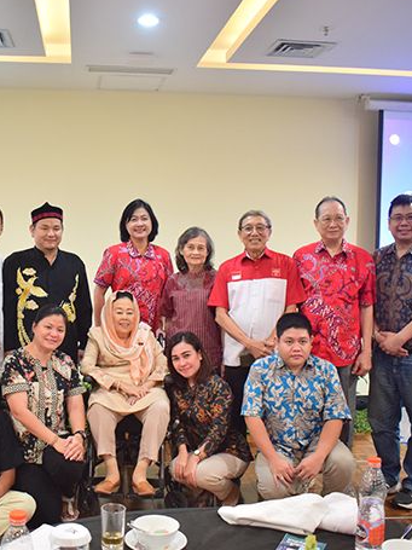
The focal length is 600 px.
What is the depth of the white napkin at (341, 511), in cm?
179.1
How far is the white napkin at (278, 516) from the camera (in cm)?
179.7
